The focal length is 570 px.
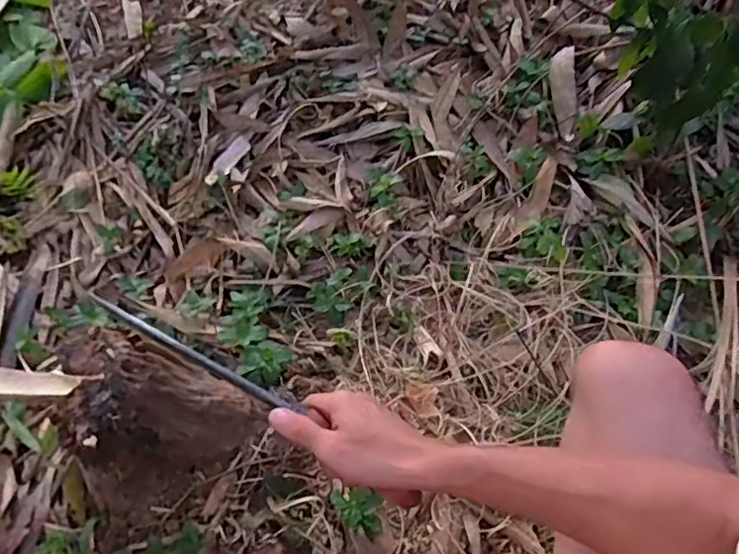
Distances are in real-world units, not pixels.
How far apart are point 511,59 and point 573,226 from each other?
402 mm

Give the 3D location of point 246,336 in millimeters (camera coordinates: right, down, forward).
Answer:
(-167, 82, 785)

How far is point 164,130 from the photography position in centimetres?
108.5

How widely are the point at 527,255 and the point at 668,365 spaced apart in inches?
17.36

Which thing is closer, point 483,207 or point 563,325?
point 563,325

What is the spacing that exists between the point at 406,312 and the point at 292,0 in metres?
0.846

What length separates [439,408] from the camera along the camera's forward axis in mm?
801

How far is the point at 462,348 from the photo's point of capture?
33.43 inches

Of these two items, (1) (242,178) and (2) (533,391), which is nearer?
(2) (533,391)

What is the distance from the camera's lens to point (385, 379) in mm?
822

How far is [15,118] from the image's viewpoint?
109.7 centimetres

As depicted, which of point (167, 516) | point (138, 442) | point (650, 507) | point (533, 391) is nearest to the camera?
point (650, 507)

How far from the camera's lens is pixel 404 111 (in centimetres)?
110.5

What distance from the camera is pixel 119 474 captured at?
0.666 metres

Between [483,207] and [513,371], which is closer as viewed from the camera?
[513,371]

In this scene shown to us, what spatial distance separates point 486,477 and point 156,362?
0.372m

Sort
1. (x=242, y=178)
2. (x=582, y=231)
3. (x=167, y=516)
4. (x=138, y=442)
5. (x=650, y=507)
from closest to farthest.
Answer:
1. (x=650, y=507)
2. (x=138, y=442)
3. (x=167, y=516)
4. (x=582, y=231)
5. (x=242, y=178)

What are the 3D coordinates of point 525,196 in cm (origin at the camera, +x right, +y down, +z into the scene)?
(28.9, -14.8, 102.7)

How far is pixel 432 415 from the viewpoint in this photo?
79.2cm

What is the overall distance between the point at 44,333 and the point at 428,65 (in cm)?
87.0

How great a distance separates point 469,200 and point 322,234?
0.267m

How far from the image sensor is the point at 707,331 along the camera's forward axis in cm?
83.9

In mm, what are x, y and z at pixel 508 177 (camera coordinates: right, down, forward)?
(262, -187, 1051)
